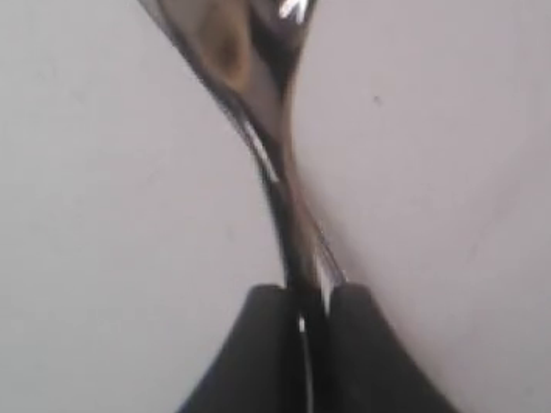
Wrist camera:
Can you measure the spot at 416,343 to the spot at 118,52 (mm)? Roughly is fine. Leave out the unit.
117

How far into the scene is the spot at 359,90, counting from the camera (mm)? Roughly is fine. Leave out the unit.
212

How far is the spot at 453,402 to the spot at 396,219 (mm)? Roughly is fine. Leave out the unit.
52

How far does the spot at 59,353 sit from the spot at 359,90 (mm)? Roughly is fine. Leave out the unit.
113

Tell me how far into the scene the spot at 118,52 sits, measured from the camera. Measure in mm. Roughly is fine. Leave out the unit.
220

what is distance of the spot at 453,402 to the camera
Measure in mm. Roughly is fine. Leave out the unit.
208

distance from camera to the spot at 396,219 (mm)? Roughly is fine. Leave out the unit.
210

